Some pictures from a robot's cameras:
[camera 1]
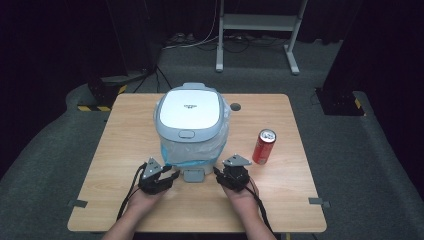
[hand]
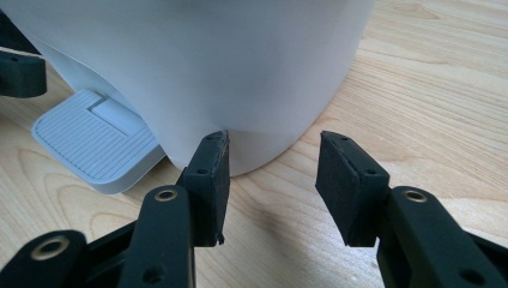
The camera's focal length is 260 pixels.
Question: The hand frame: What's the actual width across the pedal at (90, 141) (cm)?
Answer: 4

